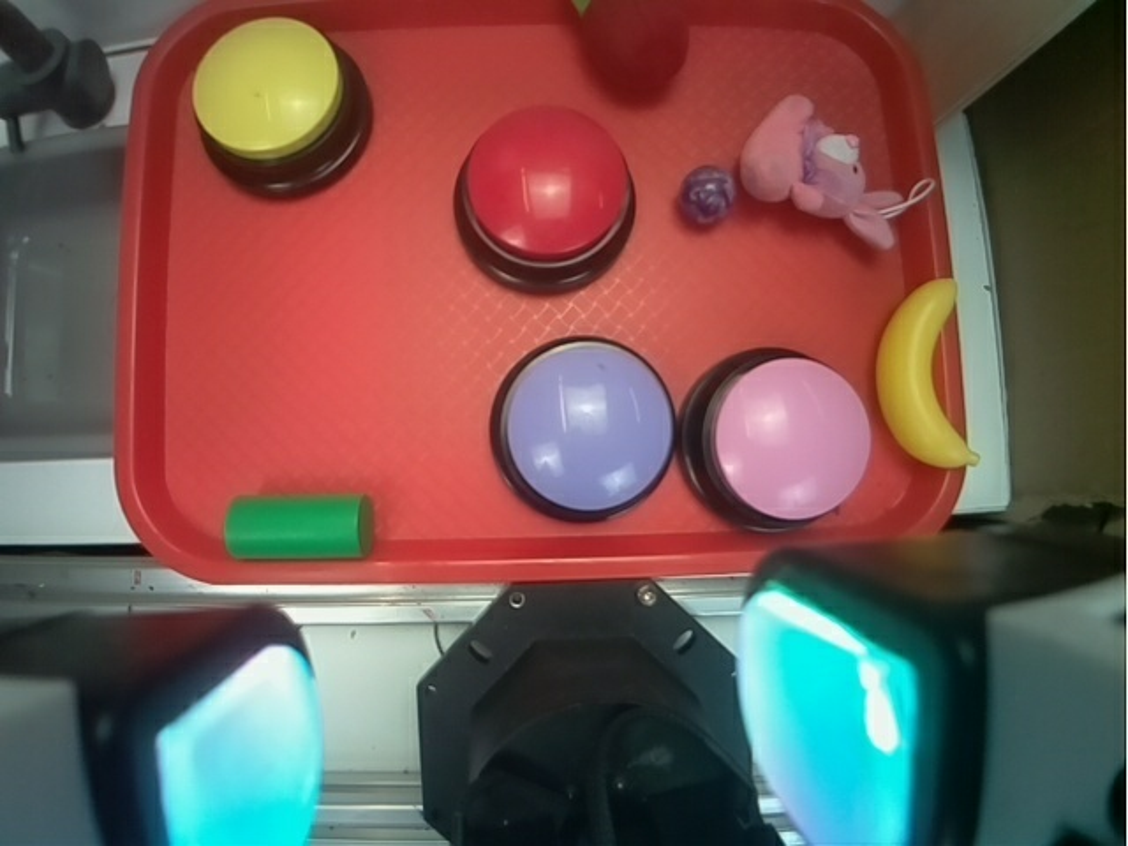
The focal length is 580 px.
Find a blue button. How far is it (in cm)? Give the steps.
Pixel: (584, 427)
Opposite edges: (500, 463), (669, 395)
Apparent span = √((669 - 500)² + (463 - 395)²) = 182 px
Physical span ≈ 8.0 cm
Distance from the camera = focal length × physical span / apparent span = 580 × 8.0 / 182 = 25.5 cm
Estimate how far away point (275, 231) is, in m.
0.29
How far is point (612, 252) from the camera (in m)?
0.27
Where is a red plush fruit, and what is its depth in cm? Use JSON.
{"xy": [637, 41], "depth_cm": 25.8}
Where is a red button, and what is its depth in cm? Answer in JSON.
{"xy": [543, 184], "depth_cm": 25.1}
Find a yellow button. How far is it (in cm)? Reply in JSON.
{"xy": [265, 83], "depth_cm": 26.3}
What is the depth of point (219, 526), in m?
0.28
